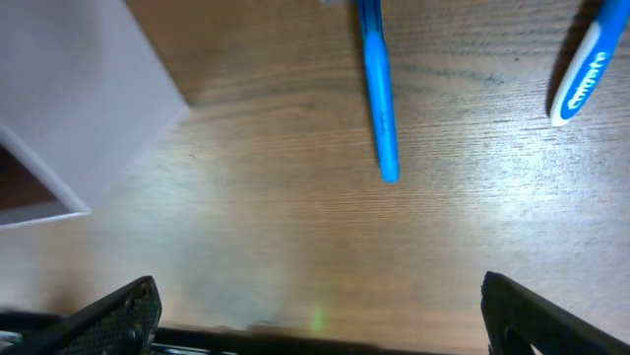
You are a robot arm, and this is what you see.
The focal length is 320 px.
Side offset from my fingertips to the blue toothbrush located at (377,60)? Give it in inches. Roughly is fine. right: 1
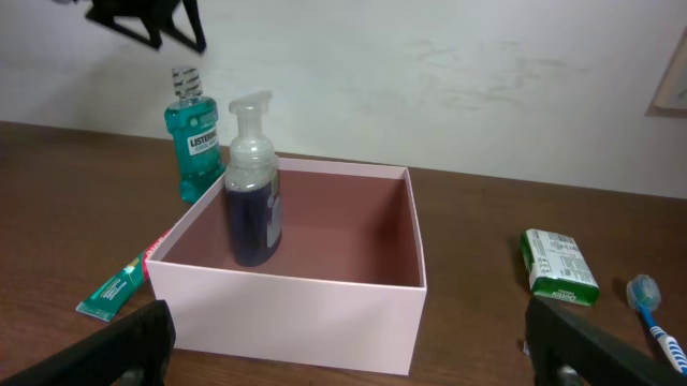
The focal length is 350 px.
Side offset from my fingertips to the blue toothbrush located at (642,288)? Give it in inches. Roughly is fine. right: 12
